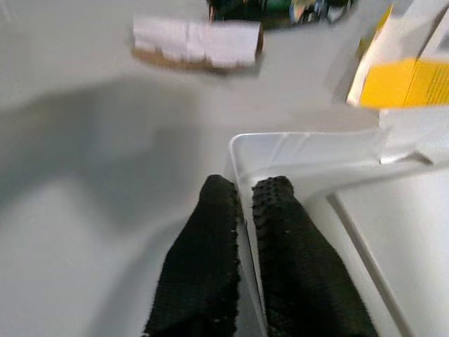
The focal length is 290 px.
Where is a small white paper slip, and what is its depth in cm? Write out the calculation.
Location: (228, 43)
Edges: (195, 61), (197, 22)
Size in the image = sqrt((197 - 195)**2 + (61 - 22)**2) = 39 px
Physical size ~ 2.6 cm
Distance from the camera = focal length * physical size / size in the image = 290 * 2.6 / 39 = 19.3 cm
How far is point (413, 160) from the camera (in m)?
0.149
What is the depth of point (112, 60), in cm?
19.9
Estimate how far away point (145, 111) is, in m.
0.172
